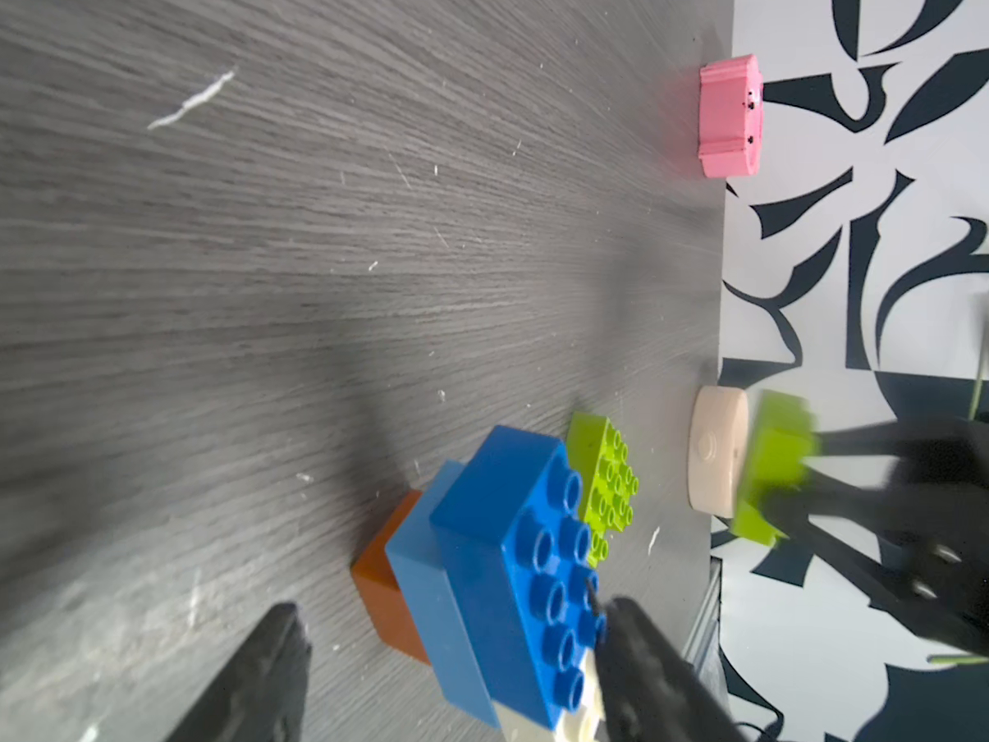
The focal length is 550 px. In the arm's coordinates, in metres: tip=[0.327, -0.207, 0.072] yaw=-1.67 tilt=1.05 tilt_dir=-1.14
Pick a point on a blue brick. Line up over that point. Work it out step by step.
Blue brick: at (513, 537)
Spot straight below the gripper: (243, 556)
Gap right in the picture ≈ 0.026 m
Gap up in the picture ≈ 0.007 m
Picture right, in the arm's axes = (cos(yaw), sin(yaw)) = (cos(-1.67), sin(-1.67)) = (-0.099, -0.995)
Picture up, in the arm's axes = (-sin(yaw), cos(yaw)) = (0.995, -0.099)
Move = gap right × picture right + gap up × picture up = 0.026 × (-0.099, -0.995) + 0.007 × (0.995, -0.099) = (0.004, -0.027) m
Goal = tip + move = (0.327, -0.207) + (0.004, -0.027) = (0.331, -0.234) m
Distance to move = √(0.004² + (-0.027)²) = 0.027 m
Already lined up (within 0.02 m)? 0.027 ≥ 0.02, so no
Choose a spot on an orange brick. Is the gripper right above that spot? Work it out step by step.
Orange brick: at (371, 571)
Spot straight below the gripper: (243, 556)
Gap right in the picture ≈ 0.038 m
Gap up in the picture ≈ -0.016 m
Picture right, in the arm's axes = (cos(yaw), sin(yaw)) = (cos(-1.67), sin(-1.67)) = (-0.099, -0.995)
Picture up, in the arm's axes = (-sin(yaw), cos(yaw)) = (0.995, -0.099)
Move = gap right × picture right + gap up × picture up = 0.038 × (-0.099, -0.995) + (-0.016) × (0.995, -0.099) = (-0.020, -0.036) m
Goal = tip + move = (0.327, -0.207) + (-0.020, -0.036) = (0.307, -0.243) m
Distance to move = √((-0.020)² + (-0.036)²) = 0.041 m
Lined up (within 0.02 m)? 0.041 ≥ 0.02, so no
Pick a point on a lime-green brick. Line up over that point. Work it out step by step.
Lime-green brick: at (781, 445)
Spot straight below the gripper: (243, 556)
Gap right in the picture ≈ 0.209 m
Gap up in the picture ≈ -0.004 m
Picture right, in the arm's axes = (cos(yaw), sin(yaw)) = (cos(-1.67), sin(-1.67)) = (-0.099, -0.995)
Picture up, in the arm's axes = (-sin(yaw), cos(yaw)) = (0.995, -0.099)
Move = gap right × picture right + gap up × picture up = 0.209 × (-0.099, -0.995) + (-0.004) × (0.995, -0.099) = (-0.025, -0.208) m
Goal = tip + move = (0.327, -0.207) + (-0.025, -0.208) = (0.302, -0.415) m
Distance to move = √((-0.025)² + (-0.208)²) = 0.209 m
Already lined up (within 0.02 m)? 0.209 ≥ 0.02, so no
